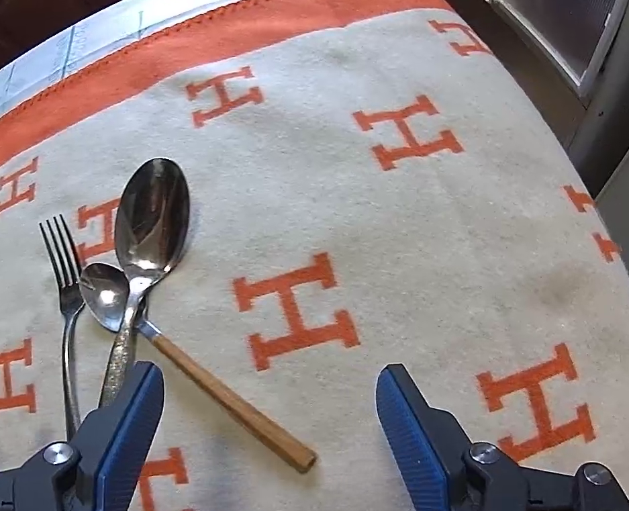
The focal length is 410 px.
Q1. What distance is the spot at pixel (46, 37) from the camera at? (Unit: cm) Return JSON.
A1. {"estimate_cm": 74}

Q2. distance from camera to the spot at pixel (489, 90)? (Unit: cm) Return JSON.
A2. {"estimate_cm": 22}

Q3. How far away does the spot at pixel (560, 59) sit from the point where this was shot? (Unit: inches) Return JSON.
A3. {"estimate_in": 20}

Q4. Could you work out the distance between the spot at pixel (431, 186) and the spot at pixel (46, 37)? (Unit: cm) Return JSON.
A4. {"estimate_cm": 101}

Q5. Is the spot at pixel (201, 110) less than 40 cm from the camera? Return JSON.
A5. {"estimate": true}

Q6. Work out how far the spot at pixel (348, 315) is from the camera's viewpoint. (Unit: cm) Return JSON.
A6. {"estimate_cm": 18}

